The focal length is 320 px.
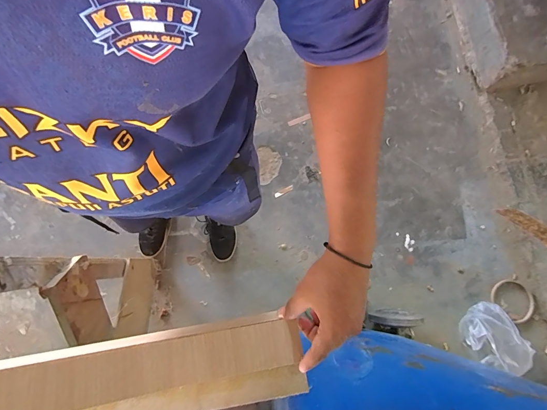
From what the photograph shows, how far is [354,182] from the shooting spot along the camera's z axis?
13.03 inches

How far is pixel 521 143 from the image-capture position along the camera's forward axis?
131.9 cm

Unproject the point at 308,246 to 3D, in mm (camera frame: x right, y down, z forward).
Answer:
(143, 169, 1320)

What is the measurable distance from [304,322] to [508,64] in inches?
54.34

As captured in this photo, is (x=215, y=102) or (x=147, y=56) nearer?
(x=147, y=56)

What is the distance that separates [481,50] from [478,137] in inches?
13.98

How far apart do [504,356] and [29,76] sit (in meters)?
1.41

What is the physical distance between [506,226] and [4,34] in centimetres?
160.8

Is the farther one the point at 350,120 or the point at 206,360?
the point at 206,360

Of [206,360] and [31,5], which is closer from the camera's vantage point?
[31,5]

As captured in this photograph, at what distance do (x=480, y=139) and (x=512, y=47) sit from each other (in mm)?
346

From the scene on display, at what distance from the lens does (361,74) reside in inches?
12.64

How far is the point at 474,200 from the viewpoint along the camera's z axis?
1.31m

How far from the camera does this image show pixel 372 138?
0.34 m

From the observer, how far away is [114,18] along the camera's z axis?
6.48 inches

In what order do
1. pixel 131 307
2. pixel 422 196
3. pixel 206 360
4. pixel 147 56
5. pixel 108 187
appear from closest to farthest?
pixel 147 56, pixel 108 187, pixel 206 360, pixel 131 307, pixel 422 196

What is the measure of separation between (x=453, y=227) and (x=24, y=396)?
4.558 ft

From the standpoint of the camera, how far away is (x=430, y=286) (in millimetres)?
1242

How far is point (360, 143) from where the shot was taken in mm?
337

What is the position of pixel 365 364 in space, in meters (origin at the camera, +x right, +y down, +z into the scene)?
(0.257, 0.448, 0.912)

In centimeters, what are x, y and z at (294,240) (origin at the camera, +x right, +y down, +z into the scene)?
(8.5, 14.2, 131.0)

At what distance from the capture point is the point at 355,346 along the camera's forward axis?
969mm

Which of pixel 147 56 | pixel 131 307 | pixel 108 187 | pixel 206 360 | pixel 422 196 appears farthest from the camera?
pixel 422 196
